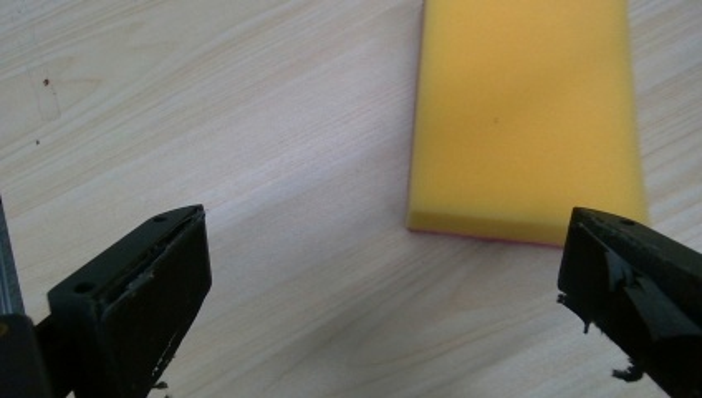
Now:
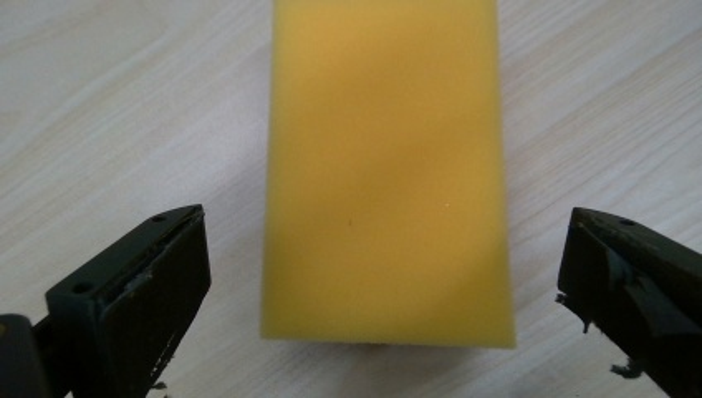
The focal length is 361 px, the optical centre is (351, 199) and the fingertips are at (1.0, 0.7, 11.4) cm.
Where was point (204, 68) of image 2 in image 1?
[342, 19]
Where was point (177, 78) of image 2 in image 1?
[318, 25]
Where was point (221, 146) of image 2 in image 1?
[352, 80]
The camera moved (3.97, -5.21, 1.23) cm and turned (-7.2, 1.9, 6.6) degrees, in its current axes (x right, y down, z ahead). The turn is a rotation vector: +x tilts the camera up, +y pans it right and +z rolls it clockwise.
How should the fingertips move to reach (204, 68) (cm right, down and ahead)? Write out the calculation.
Same point in image 1: (342, 19)
Lens distortion: small
Without the rotation = (342, 19) rotated by (7.2, -1.9, -6.6) degrees = (304, -39)
Shift in y = -39 - 68 = -107 px
Pixels from centre = -39 - 199 = -238 px
Depth = (focal length · move down - pixels from centre · move ahead) / shift = (361 · (-5.21) - (-238) · 1.23) / (-107) = (-1880.81 - (-292.74)) / (-107) = -1588.07 / (-107) = 14.8 cm
Right of the camera = (x - centre x) · depth / focal length = (204 - 351) · 14.8 / 361 = -6.0 cm
Down from the camera = (y - centre y) · depth / focal length = (68 - 199) · 14.8 / 361 = -5.4 cm
From the fingertips = (right, down, depth) - fingertips = (-6.0, -5.4, 14.8) - (1.0, 0.7, 11.4) = (-7.0, -6.1, 3.4) cm
Between the fingers? no
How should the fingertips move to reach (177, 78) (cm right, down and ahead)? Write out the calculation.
Same point in image 1: (318, 25)
Lens distortion: small
Without the rotation = (318, 25) rotated by (7.2, -1.9, -6.6) degrees = (279, -30)
Shift in y = -30 - 78 = -108 px
Pixels from centre = -30 - 199 = -229 px
Depth = (focal length · move down - pixels from centre · move ahead) / shift = (361 · (-5.21) - (-229) · 1.23) / (-108) = (-1880.81 - (-281.67)) / (-108) = -1599.14 / (-108) = 14.8 cm
Right of the camera = (x - centre x) · depth / focal length = (177 - 351) · 14.8 / 361 = -7.1 cm
Down from the camera = (y - centre y) · depth / focal length = (78 - 199) · 14.8 / 361 = -5.0 cm
From the fingertips = (right, down, depth) - fingertips = (-7.1, -5.0, 14.8) - (1.0, 0.7, 11.4) = (-8.1, -5.7, 3.4) cm
Between the fingers? no
